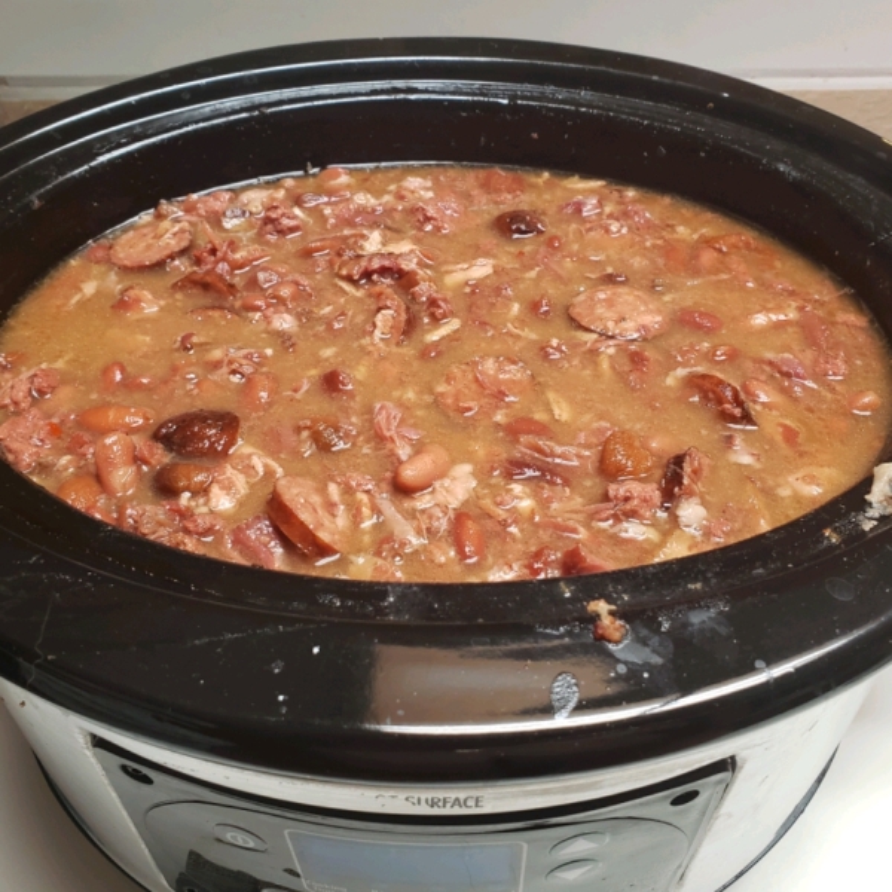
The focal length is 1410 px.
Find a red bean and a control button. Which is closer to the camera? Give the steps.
Red bean: pixel (183, 477), depth ≈ 40.9 cm
Control button: pixel (574, 870), depth ≈ 35.9 cm
Compare the depths: 35.9 < 40.9
Closer to the camera: control button
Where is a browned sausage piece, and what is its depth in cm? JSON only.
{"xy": [619, 312], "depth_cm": 47.6}
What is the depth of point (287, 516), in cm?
39.2
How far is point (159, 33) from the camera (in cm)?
56.2
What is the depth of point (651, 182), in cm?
53.5
